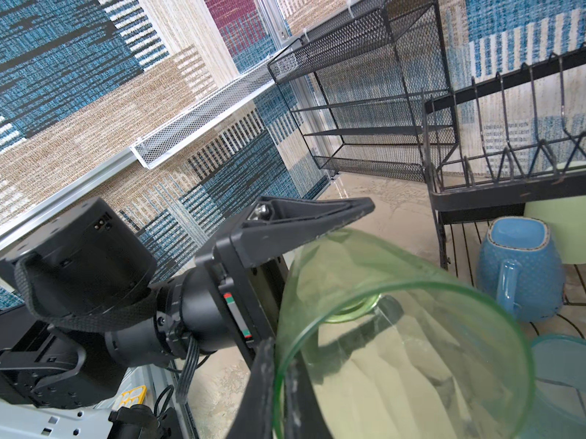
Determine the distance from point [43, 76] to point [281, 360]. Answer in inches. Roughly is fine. 26 inches.
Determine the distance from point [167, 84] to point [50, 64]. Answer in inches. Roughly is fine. 8 inches.
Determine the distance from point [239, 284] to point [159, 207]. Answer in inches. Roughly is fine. 22 inches.
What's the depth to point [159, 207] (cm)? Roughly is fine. 60 centimeters.
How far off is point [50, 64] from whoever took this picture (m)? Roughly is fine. 0.43 meters.
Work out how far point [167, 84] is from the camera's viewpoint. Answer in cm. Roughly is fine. 56 centimeters.
